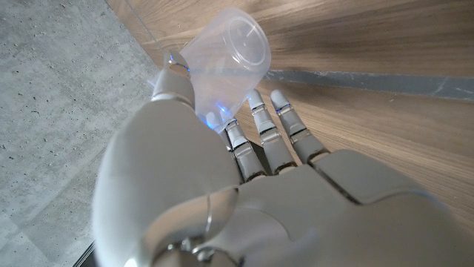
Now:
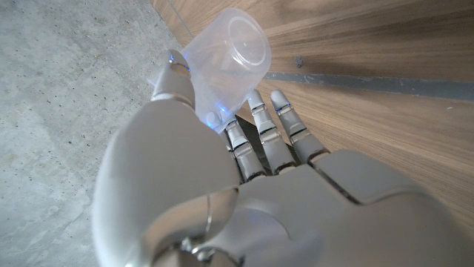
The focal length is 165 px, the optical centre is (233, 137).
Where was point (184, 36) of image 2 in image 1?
[138, 28]
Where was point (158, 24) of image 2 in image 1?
[105, 12]
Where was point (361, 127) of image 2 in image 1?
[318, 122]
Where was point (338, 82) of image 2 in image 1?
[297, 78]
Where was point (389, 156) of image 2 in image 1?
[343, 148]
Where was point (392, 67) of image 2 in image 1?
[343, 62]
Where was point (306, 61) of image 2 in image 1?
hidden
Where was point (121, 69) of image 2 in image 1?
[57, 63]
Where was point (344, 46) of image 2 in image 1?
[301, 40]
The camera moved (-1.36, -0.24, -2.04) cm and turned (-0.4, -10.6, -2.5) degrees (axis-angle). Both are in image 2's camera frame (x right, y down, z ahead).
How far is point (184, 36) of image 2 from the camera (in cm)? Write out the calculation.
In image 1: (138, 28)
Lens distortion: small, but non-square pixels can throw off triangulation
Depth: about 60.1 cm
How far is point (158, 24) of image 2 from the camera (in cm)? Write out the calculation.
In image 1: (105, 12)
Lens distortion: small, but non-square pixels can throw off triangulation
Depth: about 67.8 cm
